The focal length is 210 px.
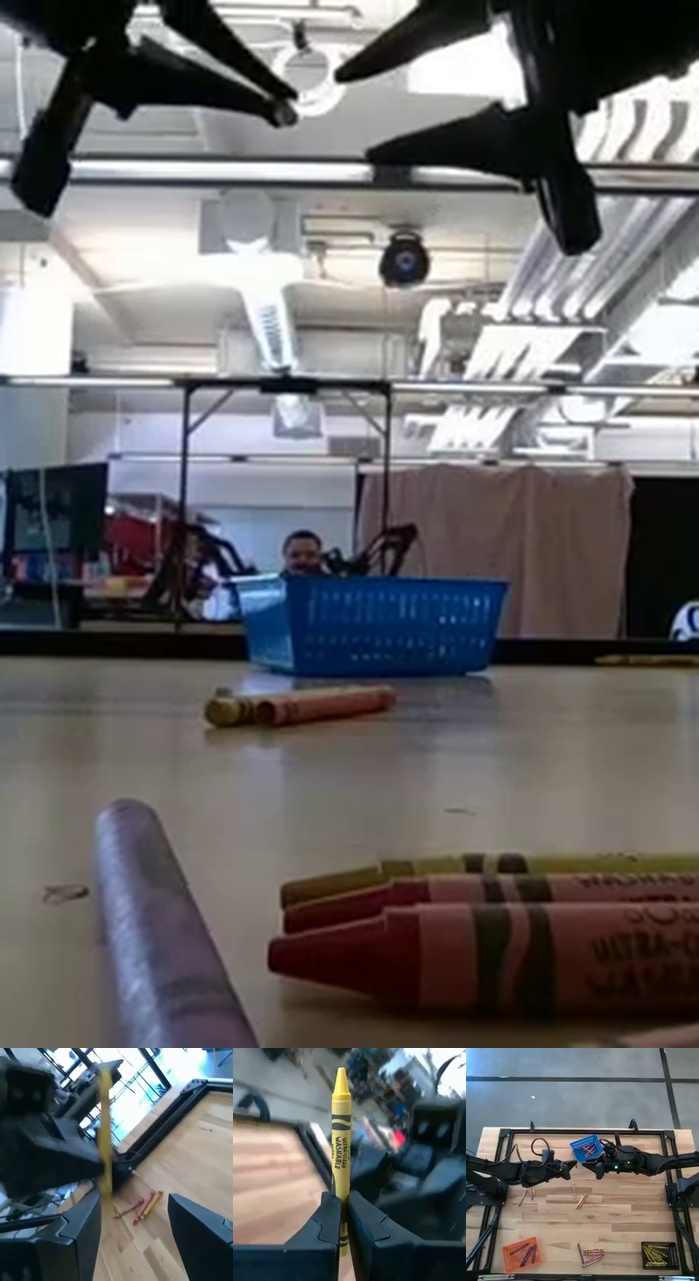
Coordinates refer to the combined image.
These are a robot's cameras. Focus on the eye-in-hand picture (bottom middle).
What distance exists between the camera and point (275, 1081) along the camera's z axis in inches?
114.67

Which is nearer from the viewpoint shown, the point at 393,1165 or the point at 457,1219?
the point at 457,1219

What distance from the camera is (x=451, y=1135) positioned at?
0.664ft

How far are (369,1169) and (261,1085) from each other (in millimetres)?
2763

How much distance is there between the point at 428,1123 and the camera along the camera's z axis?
209 millimetres

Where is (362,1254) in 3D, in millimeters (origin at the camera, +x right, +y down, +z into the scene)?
(4, 30, 71)

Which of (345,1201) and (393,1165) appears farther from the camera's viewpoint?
(393,1165)

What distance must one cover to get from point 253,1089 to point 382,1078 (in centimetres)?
378.9

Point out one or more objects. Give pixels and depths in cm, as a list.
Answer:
- yellow crayon (340, 1145): 9.4 cm

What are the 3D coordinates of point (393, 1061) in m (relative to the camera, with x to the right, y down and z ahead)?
(1.034, -2.453, 5.139)

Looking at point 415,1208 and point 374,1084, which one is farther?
point 374,1084

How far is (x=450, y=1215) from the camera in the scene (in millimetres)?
163

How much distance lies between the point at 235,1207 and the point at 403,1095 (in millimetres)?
5331

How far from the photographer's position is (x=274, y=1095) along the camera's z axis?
260.7 centimetres

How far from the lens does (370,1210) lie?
83mm

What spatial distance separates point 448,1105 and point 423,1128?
0.096ft

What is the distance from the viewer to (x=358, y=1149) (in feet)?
0.736

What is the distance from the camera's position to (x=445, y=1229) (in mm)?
165
